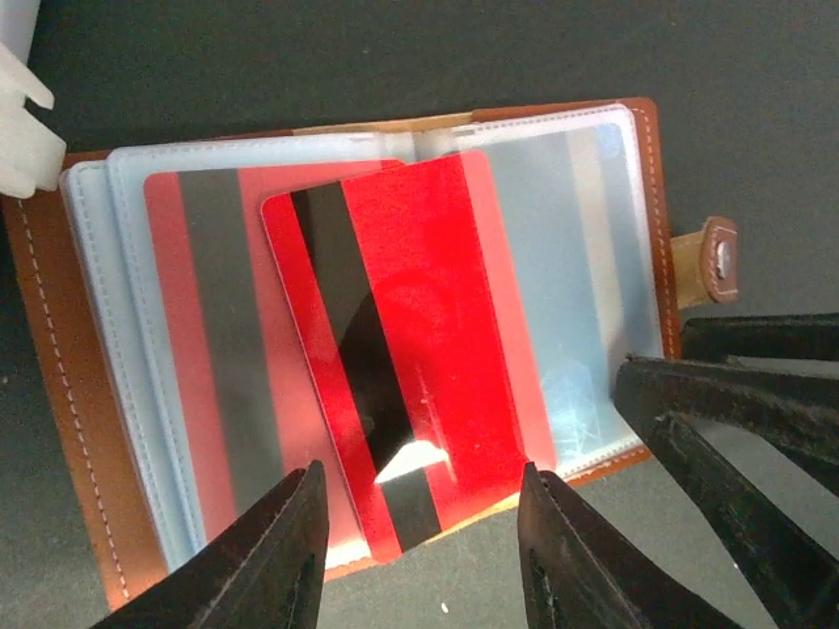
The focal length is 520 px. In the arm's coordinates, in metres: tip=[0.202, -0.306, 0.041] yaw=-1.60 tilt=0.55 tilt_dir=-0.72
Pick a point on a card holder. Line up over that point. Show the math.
Card holder: at (59, 393)
Where the gripper would land: (389, 462)
Error right in the picture ≈ -0.065 m
Error up in the picture ≈ 0.017 m
Picture right, in the arm's axes = (cos(yaw), sin(yaw)) = (cos(-1.60), sin(-1.60)) = (-0.029, -1.000)
Picture up, in the arm's axes = (-sin(yaw), cos(yaw)) = (1.000, -0.029)
Move = error right * picture right + error up * picture up = -0.065 * (-0.029, -1.000) + 0.017 * (1.000, -0.029) = (0.019, 0.065) m
Goal = tip + move = (0.202, -0.306) + (0.019, 0.065) = (0.221, -0.241) m
Distance to move = sqrt(0.019^2 + 0.065^2) = 0.068 m
Already lined up (within 0.02 m)? 0.068 >= 0.02, so no
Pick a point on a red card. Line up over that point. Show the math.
Red card: at (420, 341)
Where the gripper would land: (389, 462)
Error right in the picture ≈ 0.007 m
Error up in the picture ≈ 0.027 m
Picture right, in the arm's axes = (cos(yaw), sin(yaw)) = (cos(-1.60), sin(-1.60)) = (-0.029, -1.000)
Picture up, in the arm's axes = (-sin(yaw), cos(yaw)) = (1.000, -0.029)
Move = error right * picture right + error up * picture up = 0.007 * (-0.029, -1.000) + 0.027 * (1.000, -0.029) = (0.027, -0.008) m
Goal = tip + move = (0.202, -0.306) + (0.027, -0.008) = (0.229, -0.314) m
Distance to move = sqrt(0.027^2 + (-0.008)^2) = 0.028 m
Already lined up (within 0.02 m)? 0.028 >= 0.02, so no
